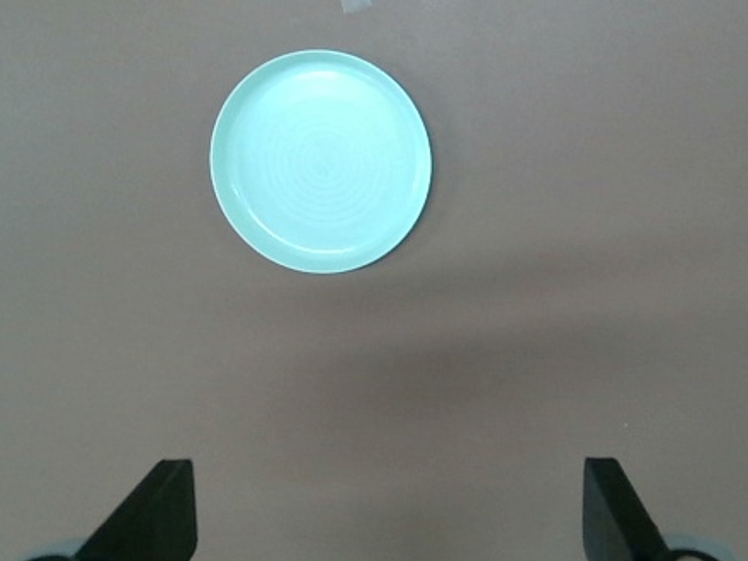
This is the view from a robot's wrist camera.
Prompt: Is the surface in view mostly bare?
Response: Yes, most of the surface is empty.

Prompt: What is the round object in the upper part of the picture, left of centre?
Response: It is a pale mint-green plate.

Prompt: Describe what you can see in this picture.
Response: A round mint-green plate sits on a plain grey-brown surface, with two dark gripper fingers showing at the bottom corners.

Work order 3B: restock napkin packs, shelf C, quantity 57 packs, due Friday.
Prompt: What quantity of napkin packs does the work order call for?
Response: 57 packs

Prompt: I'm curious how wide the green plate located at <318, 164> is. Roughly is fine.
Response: 19 centimeters

